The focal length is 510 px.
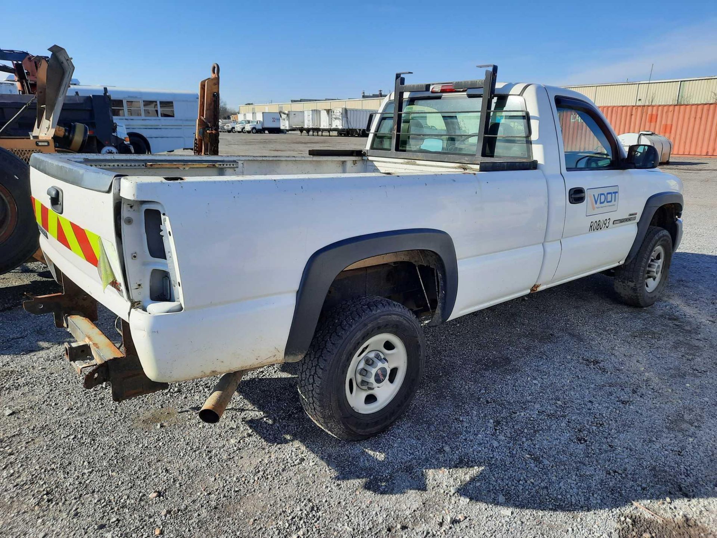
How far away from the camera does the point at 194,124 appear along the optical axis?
63.0 feet

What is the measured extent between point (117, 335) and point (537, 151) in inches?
144

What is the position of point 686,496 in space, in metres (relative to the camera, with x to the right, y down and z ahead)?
(1.63, 1.13, 2.52)

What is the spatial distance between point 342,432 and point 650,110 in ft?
109

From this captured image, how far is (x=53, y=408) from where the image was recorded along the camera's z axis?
310cm

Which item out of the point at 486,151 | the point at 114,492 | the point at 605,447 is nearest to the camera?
the point at 114,492

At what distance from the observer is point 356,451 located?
2.83 meters

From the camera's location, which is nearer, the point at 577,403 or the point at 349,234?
the point at 349,234

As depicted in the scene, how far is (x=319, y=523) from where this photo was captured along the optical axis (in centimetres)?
231

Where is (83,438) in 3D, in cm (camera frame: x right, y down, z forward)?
(-154, 95, 283)

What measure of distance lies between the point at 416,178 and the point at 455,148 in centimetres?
144

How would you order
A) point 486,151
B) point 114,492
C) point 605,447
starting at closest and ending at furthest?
point 114,492 → point 605,447 → point 486,151

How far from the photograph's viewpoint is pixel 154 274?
2184mm

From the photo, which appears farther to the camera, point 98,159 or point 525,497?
point 98,159

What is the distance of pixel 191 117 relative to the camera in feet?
62.2

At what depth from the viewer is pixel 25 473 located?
2.55 metres

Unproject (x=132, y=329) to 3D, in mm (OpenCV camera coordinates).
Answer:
(-943, 252, 2113)

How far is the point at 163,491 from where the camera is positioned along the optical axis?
8.09ft

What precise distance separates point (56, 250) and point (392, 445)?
2.31m

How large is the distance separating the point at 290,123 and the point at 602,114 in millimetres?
56838

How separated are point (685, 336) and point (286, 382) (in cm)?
352

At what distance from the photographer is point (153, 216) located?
212cm
